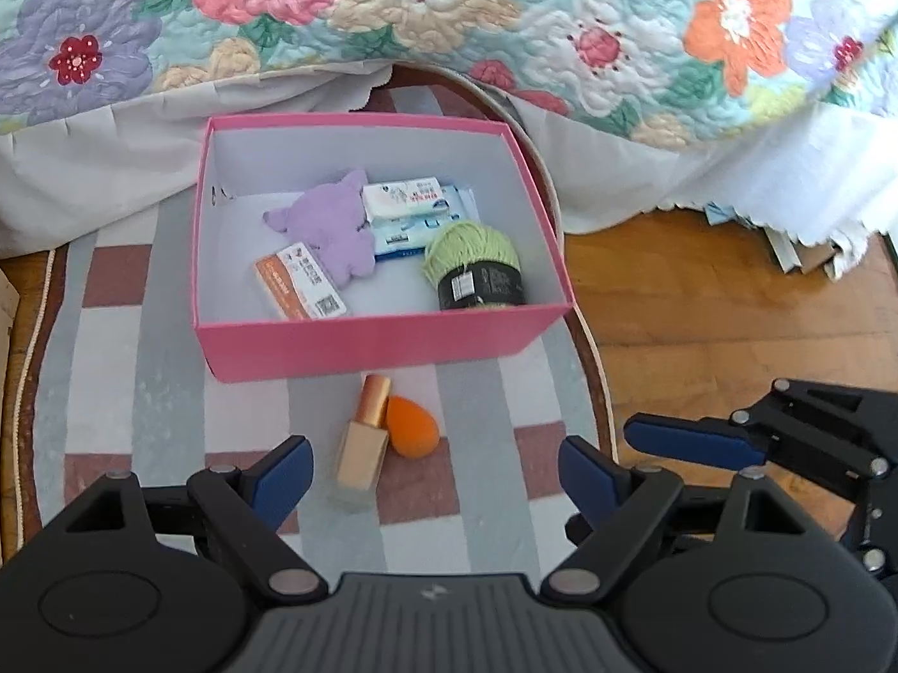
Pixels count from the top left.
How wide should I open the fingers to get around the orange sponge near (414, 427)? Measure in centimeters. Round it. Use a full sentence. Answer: A gripper closing on the orange sponge near (414, 427) needs an opening of about 4cm.
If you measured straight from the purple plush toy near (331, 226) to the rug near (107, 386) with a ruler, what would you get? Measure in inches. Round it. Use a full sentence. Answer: The segment joining the purple plush toy near (331, 226) and the rug near (107, 386) has a length of 10in.
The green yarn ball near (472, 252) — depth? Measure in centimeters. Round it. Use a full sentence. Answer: From the viewpoint of this photo, the green yarn ball near (472, 252) is 40cm away.
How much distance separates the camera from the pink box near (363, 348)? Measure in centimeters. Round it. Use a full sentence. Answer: The distance between the lens and the pink box near (363, 348) is 36cm.
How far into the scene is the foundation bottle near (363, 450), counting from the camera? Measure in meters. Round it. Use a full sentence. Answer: From the lens, the foundation bottle near (363, 450) is about 0.34m away.
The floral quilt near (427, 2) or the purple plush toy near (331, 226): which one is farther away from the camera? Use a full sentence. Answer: Ranking the floral quilt near (427, 2) and the purple plush toy near (331, 226) by depth, the farther comes out as the purple plush toy.
